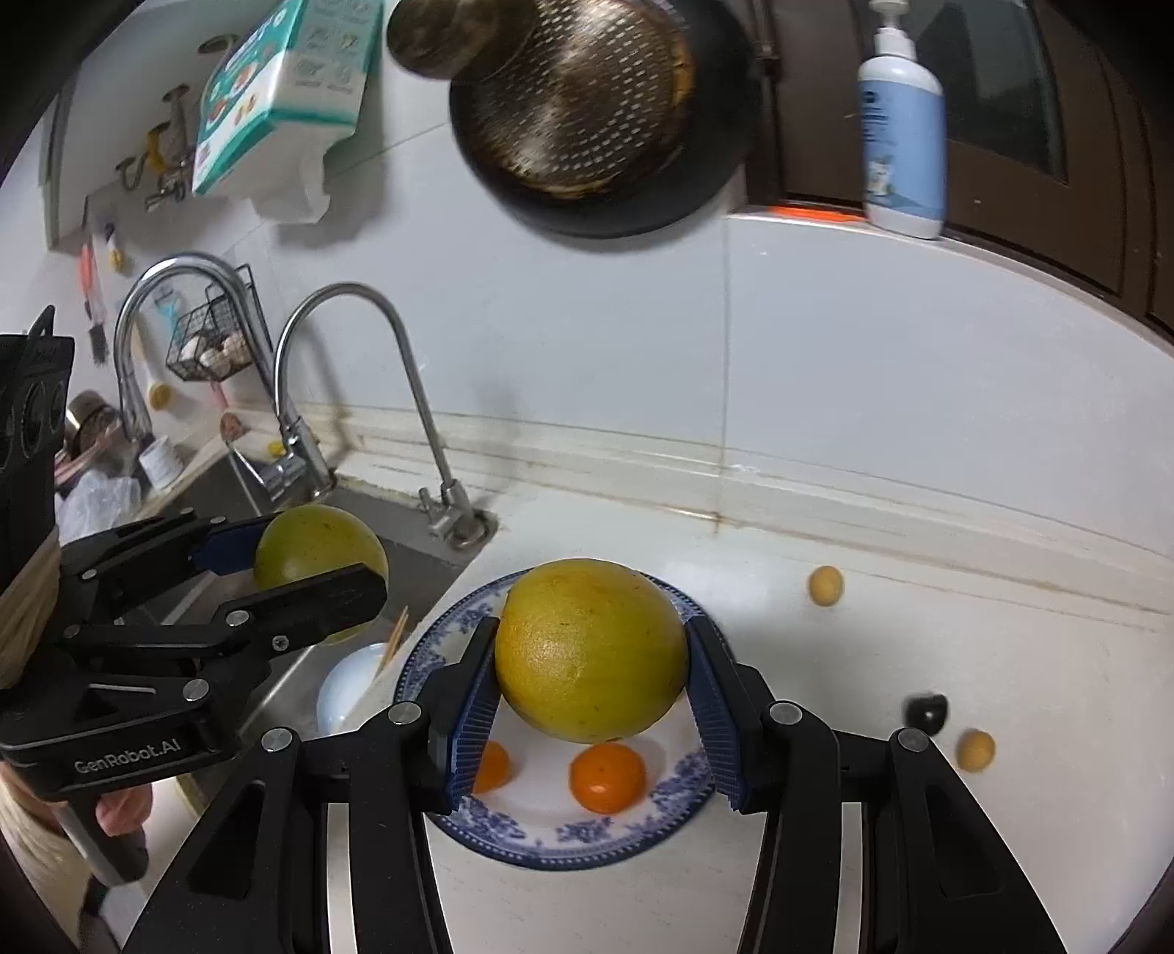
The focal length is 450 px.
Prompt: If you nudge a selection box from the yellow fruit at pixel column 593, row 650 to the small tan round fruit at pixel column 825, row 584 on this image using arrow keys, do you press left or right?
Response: Right.

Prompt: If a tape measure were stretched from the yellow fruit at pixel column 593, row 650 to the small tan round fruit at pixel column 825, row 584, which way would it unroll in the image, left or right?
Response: Right.

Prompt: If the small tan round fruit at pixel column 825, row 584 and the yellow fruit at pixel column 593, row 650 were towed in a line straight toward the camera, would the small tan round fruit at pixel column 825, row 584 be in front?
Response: No.

